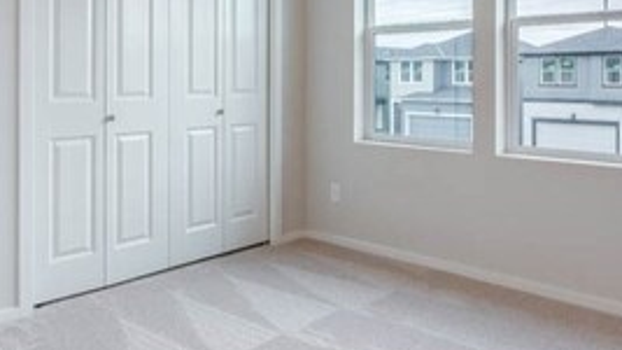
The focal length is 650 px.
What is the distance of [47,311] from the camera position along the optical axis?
3243 millimetres

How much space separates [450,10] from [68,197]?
2294 millimetres

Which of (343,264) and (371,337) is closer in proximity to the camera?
(371,337)

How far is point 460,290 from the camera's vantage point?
340 centimetres

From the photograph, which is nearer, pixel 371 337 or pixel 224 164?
pixel 371 337

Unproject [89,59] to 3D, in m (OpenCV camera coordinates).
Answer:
(-1.10, -0.59, 3.38)

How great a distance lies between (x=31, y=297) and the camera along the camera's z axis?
3240mm

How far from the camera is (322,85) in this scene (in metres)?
4.36

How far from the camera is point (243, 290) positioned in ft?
11.4

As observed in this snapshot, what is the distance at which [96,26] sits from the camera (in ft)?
11.1

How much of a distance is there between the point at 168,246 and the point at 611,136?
2.47 meters

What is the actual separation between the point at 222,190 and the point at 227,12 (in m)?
1.08

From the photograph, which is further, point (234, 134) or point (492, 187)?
point (234, 134)

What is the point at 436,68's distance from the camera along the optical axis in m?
3.84

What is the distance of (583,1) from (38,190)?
9.18 ft

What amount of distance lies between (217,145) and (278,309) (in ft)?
4.10

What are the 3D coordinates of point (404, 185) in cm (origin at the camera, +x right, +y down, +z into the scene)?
(58, 6, 393)

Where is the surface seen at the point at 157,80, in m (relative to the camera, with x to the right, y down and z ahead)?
(-0.83, -0.53, 3.68)

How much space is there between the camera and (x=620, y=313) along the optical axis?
2.98 metres

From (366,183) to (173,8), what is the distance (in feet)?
5.11

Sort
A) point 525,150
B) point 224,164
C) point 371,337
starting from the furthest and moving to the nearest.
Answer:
1. point 224,164
2. point 525,150
3. point 371,337

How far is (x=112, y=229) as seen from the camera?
3.59 meters

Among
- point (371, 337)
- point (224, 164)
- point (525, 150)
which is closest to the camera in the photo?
point (371, 337)
